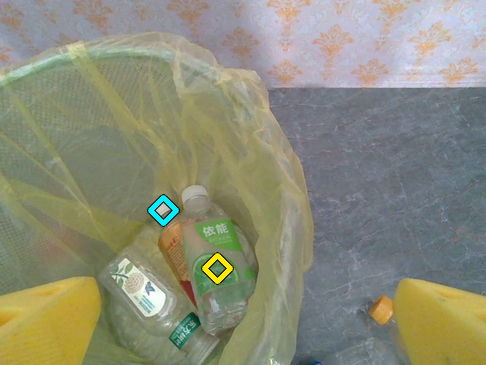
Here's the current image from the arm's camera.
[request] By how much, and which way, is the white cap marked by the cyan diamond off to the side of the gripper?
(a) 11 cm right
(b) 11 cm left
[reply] (b) 11 cm left
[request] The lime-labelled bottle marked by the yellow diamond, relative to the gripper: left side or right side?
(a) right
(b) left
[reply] (b) left
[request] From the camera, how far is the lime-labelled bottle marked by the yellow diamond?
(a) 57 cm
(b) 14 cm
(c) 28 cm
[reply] (c) 28 cm
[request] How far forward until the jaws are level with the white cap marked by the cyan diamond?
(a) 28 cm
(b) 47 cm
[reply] (a) 28 cm
